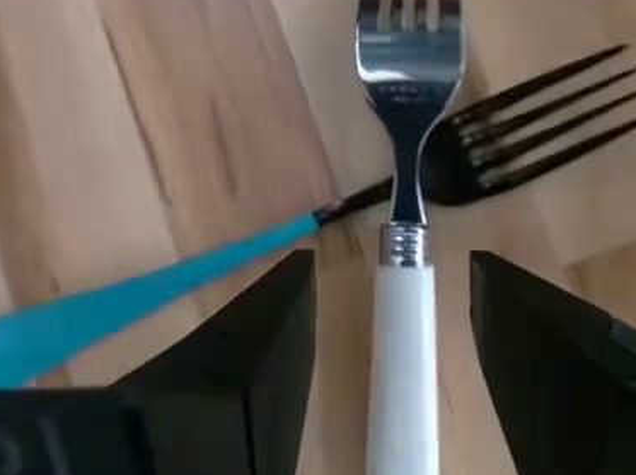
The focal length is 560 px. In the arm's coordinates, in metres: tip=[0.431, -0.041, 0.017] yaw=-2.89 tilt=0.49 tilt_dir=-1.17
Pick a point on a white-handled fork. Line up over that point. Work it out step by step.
White-handled fork: at (403, 329)
Where the gripper would land: (397, 268)
Gap right in the picture ≈ 0.002 m
Gap up in the picture ≈ -0.014 m
Picture right, in the arm's axes = (cos(yaw), sin(yaw)) = (cos(-2.89), sin(-2.89)) = (-0.969, -0.249)
Picture up, in the arm's axes = (-sin(yaw), cos(yaw)) = (0.249, -0.969)
Move = gap right × picture right + gap up × picture up = 0.002 × (-0.969, -0.249) + (-0.014) × (0.249, -0.969) = (-0.005, 0.013) m
Target = tip + move = (0.431, -0.041) + (-0.005, 0.013) = (0.426, -0.028) m
Length of the move = √((-0.005)² + 0.013²) = 0.014 m
Lined up before the move (within 0.02 m)? 0.014 < 0.02, so yes
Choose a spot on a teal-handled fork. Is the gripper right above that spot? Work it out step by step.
Teal-handled fork: at (130, 307)
Where the gripper would land: (397, 268)
Gap right in the picture ≈ -0.066 m
Gap up in the picture ≈ -0.010 m
Picture right, in the arm's axes = (cos(yaw), sin(yaw)) = (cos(-2.89), sin(-2.89)) = (-0.969, -0.249)
Picture up, in the arm's axes = (-sin(yaw), cos(yaw)) = (0.249, -0.969)
Move = gap right × picture right + gap up × picture up = -0.066 × (-0.969, -0.249) + (-0.010) × (0.249, -0.969) = (0.061, 0.026) m
Target = tip + move = (0.431, -0.041) + (0.061, 0.026) = (0.492, -0.015) m
Length of the move = √(0.061² + 0.026²) = 0.066 m
Lined up (within 0.02 m)? 0.066 ≥ 0.02, so no
